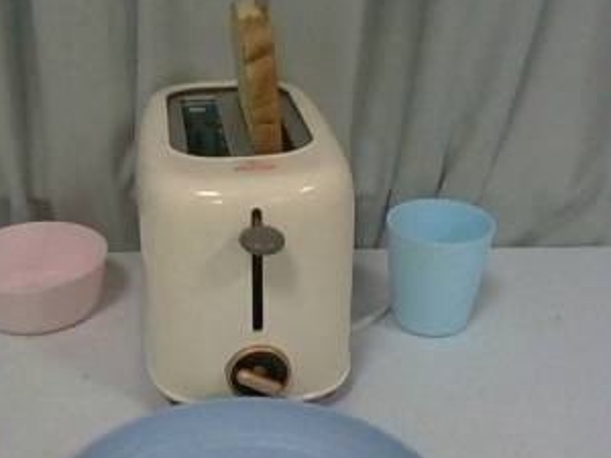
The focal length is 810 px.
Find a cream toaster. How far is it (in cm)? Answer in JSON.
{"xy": [249, 235], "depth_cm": 44.4}
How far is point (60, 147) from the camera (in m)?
0.660
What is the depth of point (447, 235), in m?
0.617
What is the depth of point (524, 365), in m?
0.572
